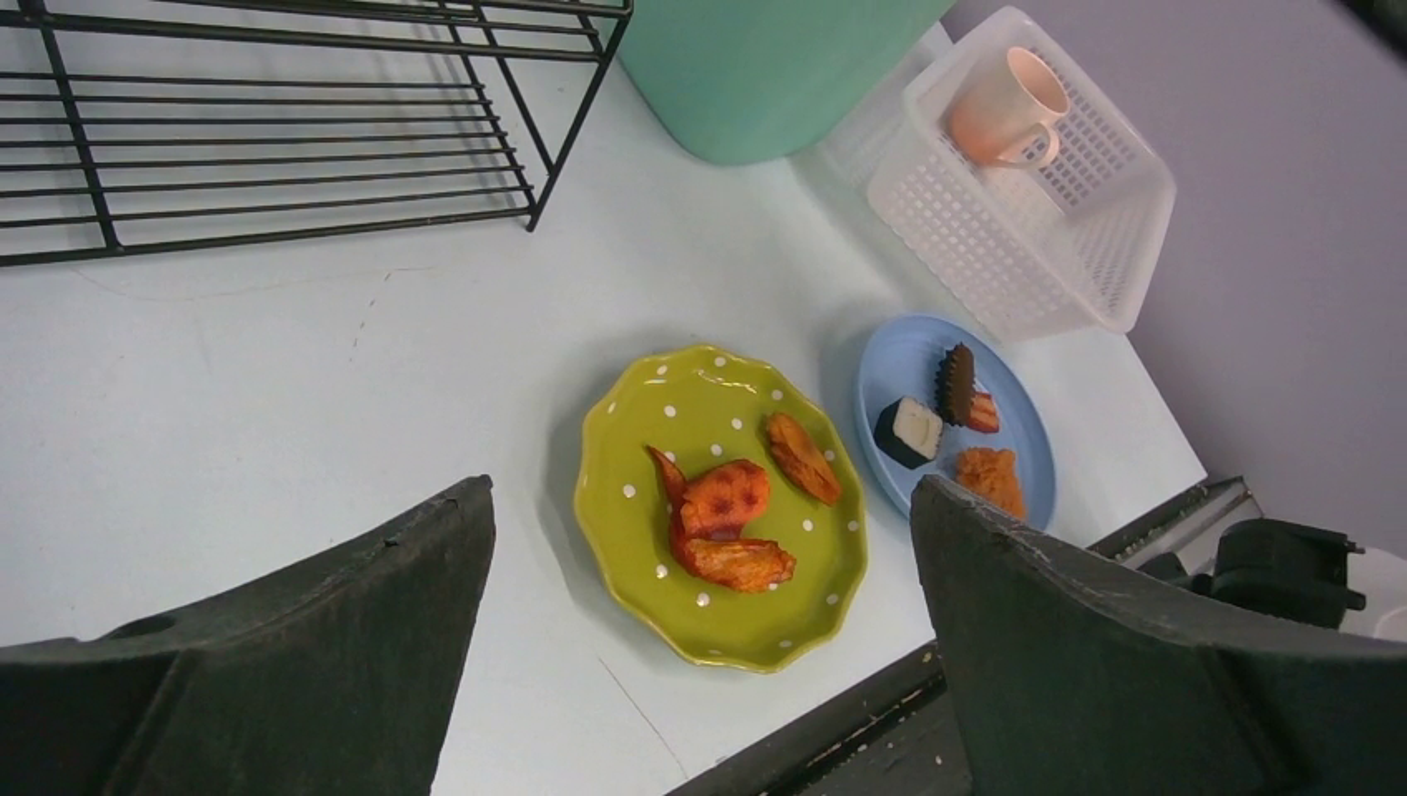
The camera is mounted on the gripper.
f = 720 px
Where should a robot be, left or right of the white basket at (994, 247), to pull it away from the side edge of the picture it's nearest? left
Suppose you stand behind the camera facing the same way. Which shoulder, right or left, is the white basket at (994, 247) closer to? right
